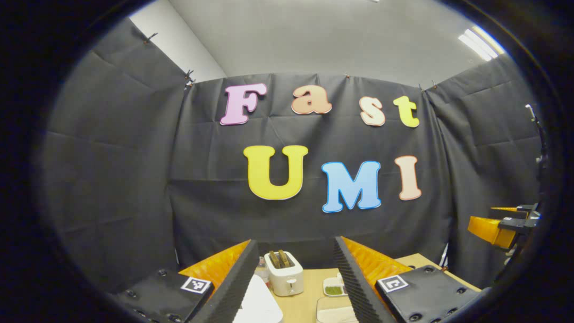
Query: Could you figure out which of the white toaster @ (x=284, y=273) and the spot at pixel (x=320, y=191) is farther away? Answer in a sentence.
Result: Of the white toaster @ (x=284, y=273) and the spot at pixel (x=320, y=191), the more distant from the viewpoint is the spot at pixel (x=320, y=191).
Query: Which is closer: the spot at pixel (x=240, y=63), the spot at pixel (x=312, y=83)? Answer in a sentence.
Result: Of the spot at pixel (x=240, y=63) and the spot at pixel (x=312, y=83), the shallower in depth is the spot at pixel (x=312, y=83).
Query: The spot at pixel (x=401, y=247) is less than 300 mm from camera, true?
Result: nope
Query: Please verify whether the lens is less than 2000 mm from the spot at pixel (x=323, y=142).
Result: yep
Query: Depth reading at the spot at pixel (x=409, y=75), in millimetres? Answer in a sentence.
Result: The spot at pixel (x=409, y=75) is at a depth of 1864 mm.
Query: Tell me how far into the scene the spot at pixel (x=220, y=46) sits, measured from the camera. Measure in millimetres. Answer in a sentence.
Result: The camera sees the spot at pixel (x=220, y=46) at a depth of 1965 mm.
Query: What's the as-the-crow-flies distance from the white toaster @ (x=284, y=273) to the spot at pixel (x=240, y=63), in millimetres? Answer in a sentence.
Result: distance from the white toaster @ (x=284, y=273) to the spot at pixel (x=240, y=63) is roughly 3166 mm
